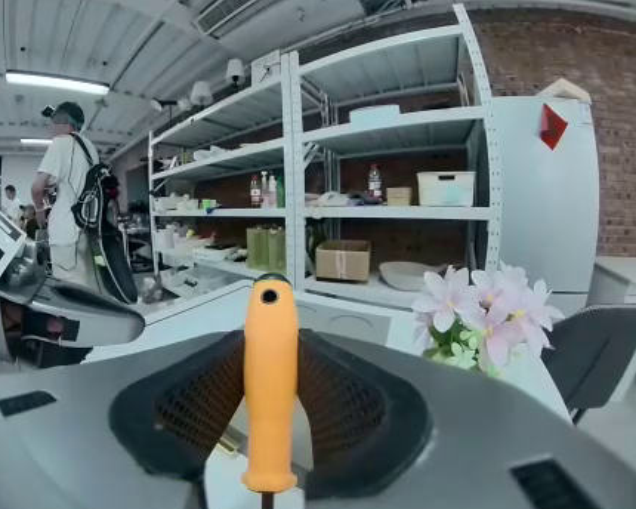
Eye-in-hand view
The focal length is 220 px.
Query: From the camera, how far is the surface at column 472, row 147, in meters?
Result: 1.202 m
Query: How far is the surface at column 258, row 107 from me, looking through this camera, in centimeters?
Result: 150.0 cm
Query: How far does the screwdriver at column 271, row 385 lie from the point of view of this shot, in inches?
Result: 3.9 in
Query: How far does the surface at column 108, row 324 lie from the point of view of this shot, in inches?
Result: 5.3 in
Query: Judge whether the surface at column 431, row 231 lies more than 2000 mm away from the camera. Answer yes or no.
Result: no
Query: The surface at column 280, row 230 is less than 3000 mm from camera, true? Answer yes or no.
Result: yes
